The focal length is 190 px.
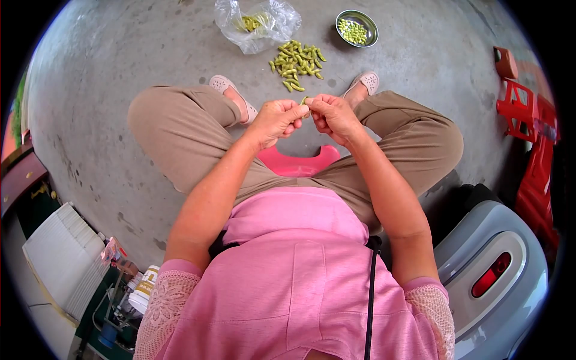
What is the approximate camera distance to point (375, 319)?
139 mm

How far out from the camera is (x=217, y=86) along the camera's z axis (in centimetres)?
51.2

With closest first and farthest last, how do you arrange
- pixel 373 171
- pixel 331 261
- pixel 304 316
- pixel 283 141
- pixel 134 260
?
1. pixel 304 316
2. pixel 331 261
3. pixel 373 171
4. pixel 283 141
5. pixel 134 260

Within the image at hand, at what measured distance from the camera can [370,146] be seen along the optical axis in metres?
0.270

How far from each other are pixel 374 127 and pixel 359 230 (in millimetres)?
273

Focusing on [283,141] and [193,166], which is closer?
[193,166]

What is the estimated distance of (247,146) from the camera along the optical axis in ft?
0.911

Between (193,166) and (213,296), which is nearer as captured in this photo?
(213,296)

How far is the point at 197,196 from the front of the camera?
260mm

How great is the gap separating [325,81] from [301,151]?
27.1 cm

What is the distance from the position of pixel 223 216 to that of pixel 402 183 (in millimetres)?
300

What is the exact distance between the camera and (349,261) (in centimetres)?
19.3

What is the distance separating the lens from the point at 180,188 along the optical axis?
29.7 cm

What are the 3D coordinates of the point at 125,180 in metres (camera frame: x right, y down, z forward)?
(-0.834, -0.037, 0.715)

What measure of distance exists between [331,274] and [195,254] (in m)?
0.199

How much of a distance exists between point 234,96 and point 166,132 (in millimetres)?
330

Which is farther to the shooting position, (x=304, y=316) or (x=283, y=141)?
(x=283, y=141)

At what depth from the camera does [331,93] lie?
1.836 feet

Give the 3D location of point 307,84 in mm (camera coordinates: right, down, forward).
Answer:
(83, -349, 556)

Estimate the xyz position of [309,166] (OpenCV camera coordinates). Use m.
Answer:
(0.067, -0.054, 0.474)

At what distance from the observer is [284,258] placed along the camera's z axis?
205mm

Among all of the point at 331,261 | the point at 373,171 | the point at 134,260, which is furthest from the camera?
the point at 134,260

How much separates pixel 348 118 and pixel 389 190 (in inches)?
5.24
